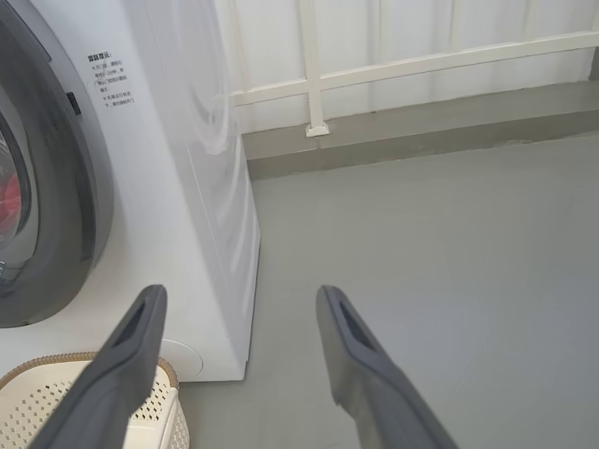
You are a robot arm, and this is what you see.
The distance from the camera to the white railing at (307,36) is 101.6cm.
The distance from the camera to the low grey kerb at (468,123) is 112.3cm.
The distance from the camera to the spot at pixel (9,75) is 26.9cm.
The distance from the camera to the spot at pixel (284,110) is 118.8cm.
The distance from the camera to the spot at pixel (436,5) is 108.3cm.
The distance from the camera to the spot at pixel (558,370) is 55.8cm.
